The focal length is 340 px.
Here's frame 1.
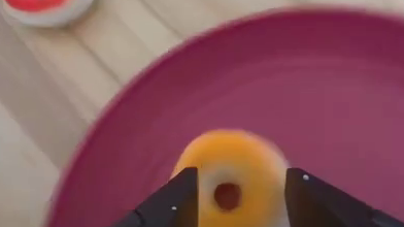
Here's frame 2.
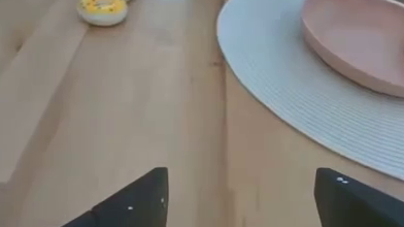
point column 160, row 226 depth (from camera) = 9 centimetres
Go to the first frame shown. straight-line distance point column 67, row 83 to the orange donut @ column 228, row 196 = 10 centimetres
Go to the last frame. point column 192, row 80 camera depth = 31 centimetres
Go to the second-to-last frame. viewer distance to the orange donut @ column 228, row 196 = 12 centimetres
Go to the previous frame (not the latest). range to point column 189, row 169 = 10 centimetres
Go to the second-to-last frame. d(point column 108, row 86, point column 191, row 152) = 6 centimetres
